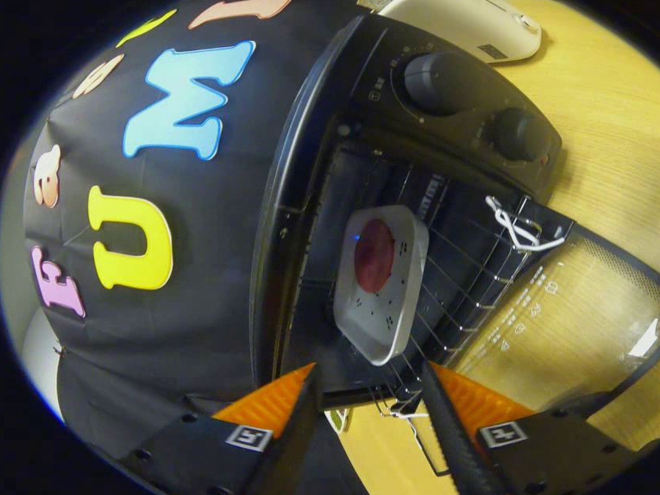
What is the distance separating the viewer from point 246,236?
585 millimetres

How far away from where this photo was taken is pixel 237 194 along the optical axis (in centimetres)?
54.6

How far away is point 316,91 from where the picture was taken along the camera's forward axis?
0.283 feet

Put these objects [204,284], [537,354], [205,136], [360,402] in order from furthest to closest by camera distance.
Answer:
[204,284], [205,136], [360,402], [537,354]

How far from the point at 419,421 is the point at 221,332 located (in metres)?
0.612

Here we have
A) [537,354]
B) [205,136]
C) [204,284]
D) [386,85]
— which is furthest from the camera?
[204,284]

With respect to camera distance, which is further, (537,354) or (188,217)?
(188,217)

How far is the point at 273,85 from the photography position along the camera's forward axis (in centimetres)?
45.7

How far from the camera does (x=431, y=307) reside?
0.210m

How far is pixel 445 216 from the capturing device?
0.214 m

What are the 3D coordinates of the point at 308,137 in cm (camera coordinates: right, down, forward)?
(-1.1, -5.3, 9.7)

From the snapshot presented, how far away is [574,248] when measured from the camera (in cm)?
11.7

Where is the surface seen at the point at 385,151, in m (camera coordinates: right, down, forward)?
(0.024, -0.053, 0.110)

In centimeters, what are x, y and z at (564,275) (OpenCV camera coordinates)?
(16.7, 2.1, 12.2)

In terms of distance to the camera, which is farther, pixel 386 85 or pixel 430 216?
pixel 430 216

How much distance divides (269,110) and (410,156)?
0.516 meters

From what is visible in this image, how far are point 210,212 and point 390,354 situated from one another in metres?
0.529

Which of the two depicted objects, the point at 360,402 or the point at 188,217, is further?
the point at 188,217

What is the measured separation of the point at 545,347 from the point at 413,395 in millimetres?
138

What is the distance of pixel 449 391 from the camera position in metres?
0.092

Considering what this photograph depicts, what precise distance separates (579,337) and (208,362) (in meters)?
0.902

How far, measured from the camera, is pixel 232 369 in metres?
0.709

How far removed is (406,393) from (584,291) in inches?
7.76
